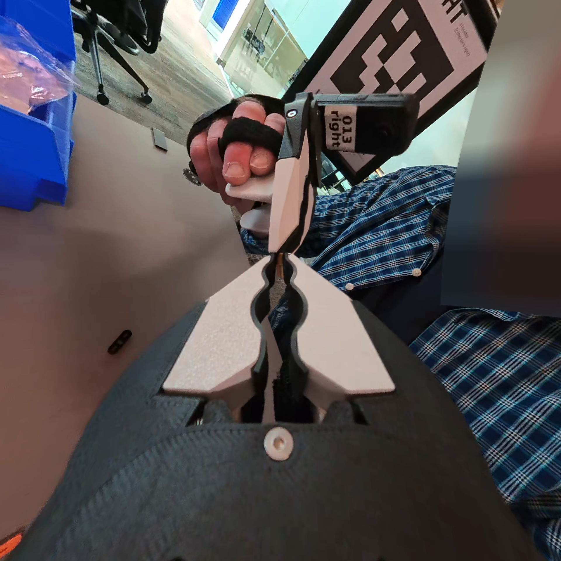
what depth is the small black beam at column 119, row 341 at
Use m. 0.204 m
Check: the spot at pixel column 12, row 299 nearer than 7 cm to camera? No
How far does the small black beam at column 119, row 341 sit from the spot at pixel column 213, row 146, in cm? 18.5 cm
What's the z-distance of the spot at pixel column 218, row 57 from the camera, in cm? 321.6 cm
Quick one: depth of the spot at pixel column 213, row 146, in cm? 19.5 cm
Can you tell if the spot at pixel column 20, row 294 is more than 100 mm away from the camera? Yes
